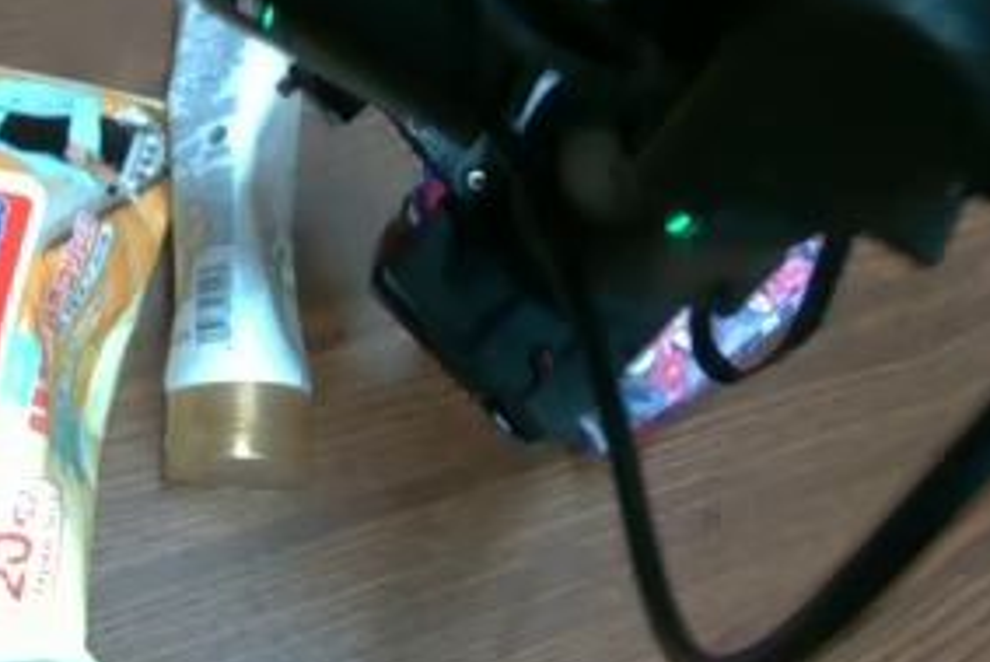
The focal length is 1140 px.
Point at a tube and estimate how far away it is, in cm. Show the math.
Location: (225, 274)
Edges: (175, 227), (290, 228)
Size in pixels = √((290 − 175)² + (228 − 227)²) = 115 px
True size ≈ 3.8 cm
Depth = focal length × true size / size in pixels = 1140 × 3.8 / 115 = 37.7 cm
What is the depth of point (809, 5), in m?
0.142
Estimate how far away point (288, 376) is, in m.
0.368
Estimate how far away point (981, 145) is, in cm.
14.6
